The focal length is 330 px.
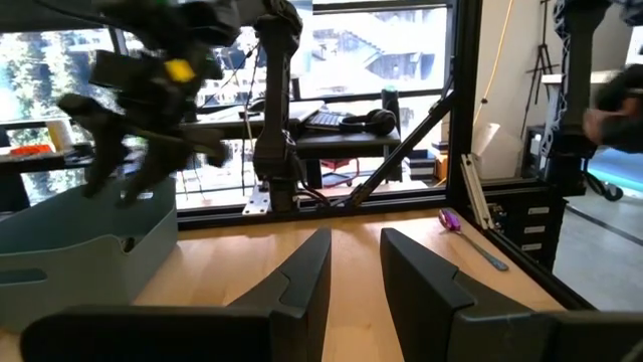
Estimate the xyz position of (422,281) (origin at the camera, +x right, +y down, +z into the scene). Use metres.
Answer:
(0.021, 0.021, 0.070)

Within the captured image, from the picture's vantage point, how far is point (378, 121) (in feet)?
3.606

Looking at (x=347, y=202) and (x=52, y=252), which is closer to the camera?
(x=52, y=252)

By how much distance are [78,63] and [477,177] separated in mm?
3600

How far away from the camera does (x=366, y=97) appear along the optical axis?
129.98 inches

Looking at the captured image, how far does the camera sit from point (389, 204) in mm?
671

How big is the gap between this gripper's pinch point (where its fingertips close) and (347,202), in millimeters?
560

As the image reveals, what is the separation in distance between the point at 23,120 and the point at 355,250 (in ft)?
12.172

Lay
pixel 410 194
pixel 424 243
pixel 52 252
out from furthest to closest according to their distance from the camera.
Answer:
pixel 410 194
pixel 424 243
pixel 52 252

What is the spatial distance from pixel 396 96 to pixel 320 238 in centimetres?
246.2

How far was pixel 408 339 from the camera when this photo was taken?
0.080 meters

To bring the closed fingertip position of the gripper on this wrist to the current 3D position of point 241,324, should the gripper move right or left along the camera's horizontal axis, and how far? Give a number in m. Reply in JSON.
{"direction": "left", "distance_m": 0.019}

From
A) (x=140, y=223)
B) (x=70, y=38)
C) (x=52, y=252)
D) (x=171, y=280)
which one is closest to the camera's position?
(x=52, y=252)

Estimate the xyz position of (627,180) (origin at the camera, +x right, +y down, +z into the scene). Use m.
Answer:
(2.024, -0.025, 2.150)

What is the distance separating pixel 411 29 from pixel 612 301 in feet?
8.970

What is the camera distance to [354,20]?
3156 mm

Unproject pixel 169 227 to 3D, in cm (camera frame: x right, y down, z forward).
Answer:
(-26.5, 7.4, 55.3)

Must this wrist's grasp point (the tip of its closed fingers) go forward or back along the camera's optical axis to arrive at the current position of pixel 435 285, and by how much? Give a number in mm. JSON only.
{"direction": "back", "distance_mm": 42}

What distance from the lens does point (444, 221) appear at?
0.594 m

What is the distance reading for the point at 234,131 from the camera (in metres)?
1.096

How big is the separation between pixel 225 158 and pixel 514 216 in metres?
0.616

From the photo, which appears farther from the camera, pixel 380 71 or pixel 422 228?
pixel 380 71

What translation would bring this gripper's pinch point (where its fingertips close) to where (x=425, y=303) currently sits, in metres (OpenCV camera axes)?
(0.012, 0.007, -0.040)

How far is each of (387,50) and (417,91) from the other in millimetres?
520

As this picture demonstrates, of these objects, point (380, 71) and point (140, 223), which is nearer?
point (140, 223)

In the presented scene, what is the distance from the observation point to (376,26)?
318.6 cm

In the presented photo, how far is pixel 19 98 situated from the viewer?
290.5 cm
